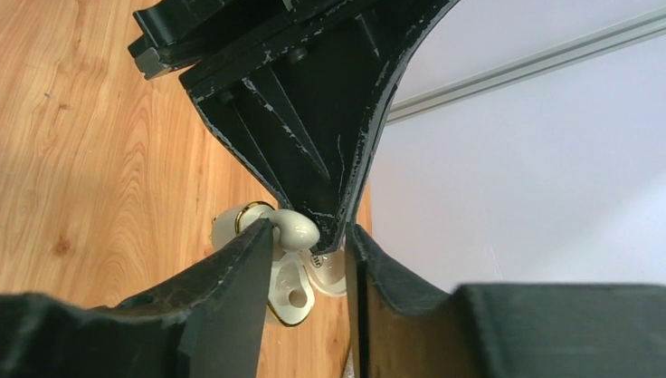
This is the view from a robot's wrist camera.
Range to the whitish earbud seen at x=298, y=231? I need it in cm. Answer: 14 centimeters
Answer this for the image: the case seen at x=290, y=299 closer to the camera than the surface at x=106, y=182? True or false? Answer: True
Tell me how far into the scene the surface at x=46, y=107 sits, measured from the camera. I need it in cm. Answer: 34 centimeters
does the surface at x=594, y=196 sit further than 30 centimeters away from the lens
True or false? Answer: True
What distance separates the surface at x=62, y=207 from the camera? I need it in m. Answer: 0.34 meters
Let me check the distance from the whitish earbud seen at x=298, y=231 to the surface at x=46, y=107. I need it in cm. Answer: 33 centimeters
